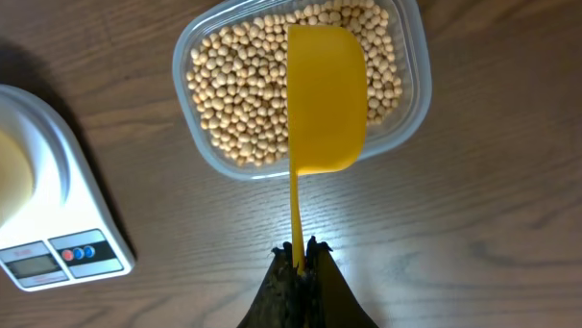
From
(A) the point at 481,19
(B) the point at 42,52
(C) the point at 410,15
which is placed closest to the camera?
(C) the point at 410,15

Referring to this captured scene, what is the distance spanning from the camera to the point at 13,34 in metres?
0.29

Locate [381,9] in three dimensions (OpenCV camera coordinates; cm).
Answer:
(5.9, -10.0, 20.0)

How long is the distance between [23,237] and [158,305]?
0.16 meters

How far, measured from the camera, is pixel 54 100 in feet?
1.00

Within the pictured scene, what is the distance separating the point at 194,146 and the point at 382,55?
0.609 feet

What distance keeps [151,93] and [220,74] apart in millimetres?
117

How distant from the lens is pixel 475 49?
240mm

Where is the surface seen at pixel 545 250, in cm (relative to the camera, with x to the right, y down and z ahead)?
(22.9, 7.8, 27.8)

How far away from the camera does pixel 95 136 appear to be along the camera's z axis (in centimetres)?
30.9

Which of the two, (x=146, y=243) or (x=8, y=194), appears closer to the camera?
(x=8, y=194)

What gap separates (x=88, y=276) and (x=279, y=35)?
33.0cm

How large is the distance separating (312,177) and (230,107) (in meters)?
0.11

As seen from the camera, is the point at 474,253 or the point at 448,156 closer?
the point at 448,156

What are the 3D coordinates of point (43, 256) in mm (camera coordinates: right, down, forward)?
(-269, 100, 338)

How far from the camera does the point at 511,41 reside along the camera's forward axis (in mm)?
235

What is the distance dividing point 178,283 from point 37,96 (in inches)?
9.39

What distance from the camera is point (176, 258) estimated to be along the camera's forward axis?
0.34 meters

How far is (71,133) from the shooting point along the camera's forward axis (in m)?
0.30

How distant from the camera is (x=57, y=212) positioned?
0.31 m

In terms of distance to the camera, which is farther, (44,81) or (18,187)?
(44,81)

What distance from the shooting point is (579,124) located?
0.24 metres

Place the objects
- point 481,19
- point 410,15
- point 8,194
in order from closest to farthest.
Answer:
point 410,15
point 481,19
point 8,194
